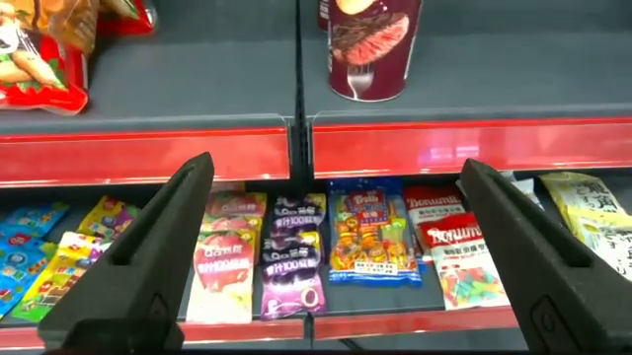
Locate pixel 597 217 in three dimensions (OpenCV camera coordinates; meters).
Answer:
(0.574, 0.067, 0.654)

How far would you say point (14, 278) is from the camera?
57.4 cm

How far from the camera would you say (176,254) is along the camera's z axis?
0.305ft

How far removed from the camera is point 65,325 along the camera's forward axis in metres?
0.064

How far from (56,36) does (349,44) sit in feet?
0.775

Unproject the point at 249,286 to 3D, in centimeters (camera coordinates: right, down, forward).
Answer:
(-11.4, 17.3, 54.3)

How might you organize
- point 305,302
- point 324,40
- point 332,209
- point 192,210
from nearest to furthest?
point 192,210 → point 324,40 → point 305,302 → point 332,209

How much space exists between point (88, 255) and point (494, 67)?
2.292ft

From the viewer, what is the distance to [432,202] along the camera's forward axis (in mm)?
663

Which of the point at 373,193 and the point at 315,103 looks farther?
the point at 373,193

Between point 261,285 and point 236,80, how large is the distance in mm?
387

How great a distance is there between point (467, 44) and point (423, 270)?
393 millimetres

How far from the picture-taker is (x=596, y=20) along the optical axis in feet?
1.200

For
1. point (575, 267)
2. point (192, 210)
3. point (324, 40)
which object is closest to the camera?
point (575, 267)

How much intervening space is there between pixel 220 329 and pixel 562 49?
0.583 m

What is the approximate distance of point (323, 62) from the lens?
0.958ft

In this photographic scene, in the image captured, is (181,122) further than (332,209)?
No

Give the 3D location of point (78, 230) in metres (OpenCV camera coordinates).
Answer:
(-0.470, 0.090, 0.626)

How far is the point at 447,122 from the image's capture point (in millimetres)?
231

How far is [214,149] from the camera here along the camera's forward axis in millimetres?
232

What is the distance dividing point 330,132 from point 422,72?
11.4 cm

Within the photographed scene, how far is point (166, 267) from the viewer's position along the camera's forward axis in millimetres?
86

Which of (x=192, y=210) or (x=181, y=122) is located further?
(x=181, y=122)
